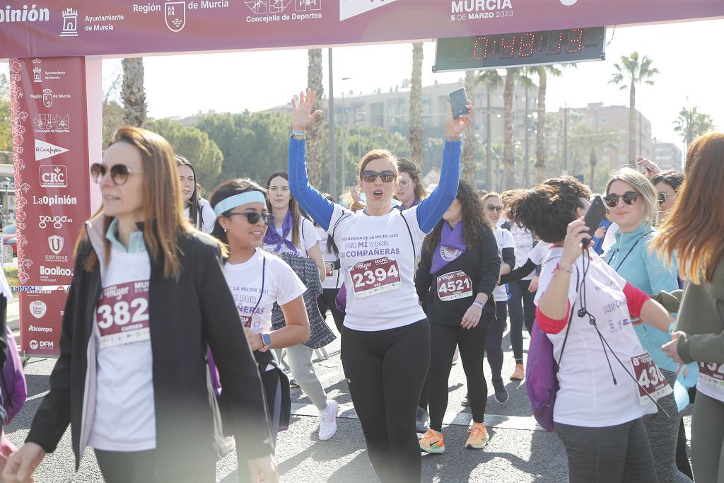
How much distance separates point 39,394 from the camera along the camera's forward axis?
7121 millimetres

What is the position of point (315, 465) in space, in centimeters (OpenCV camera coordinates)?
(-33, 160, 509)

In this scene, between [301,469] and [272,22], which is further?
[272,22]

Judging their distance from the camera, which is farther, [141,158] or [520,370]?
[520,370]

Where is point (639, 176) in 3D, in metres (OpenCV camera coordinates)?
(1.54, -0.36, 3.97)

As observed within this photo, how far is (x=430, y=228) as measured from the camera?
165 inches

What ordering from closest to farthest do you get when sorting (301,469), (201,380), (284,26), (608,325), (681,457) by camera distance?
(201,380), (608,325), (681,457), (301,469), (284,26)

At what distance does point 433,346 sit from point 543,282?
2.44m

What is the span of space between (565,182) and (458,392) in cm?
437

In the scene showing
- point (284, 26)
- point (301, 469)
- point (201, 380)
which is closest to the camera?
point (201, 380)

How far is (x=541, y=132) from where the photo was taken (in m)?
34.2

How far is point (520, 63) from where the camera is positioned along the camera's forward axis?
7488 millimetres

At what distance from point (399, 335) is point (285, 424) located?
85cm

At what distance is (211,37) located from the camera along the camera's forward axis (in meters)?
7.65

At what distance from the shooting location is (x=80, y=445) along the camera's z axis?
2.22 meters

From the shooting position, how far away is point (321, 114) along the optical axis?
224 inches

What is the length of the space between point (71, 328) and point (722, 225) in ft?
7.87

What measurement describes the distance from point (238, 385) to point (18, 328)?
10006mm

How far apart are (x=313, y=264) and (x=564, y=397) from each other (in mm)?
2393

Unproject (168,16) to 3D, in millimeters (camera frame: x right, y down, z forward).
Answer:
(-2067, -2403, 7637)

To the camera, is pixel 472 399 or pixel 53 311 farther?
pixel 53 311

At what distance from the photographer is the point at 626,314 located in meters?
3.01

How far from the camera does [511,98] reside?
103ft
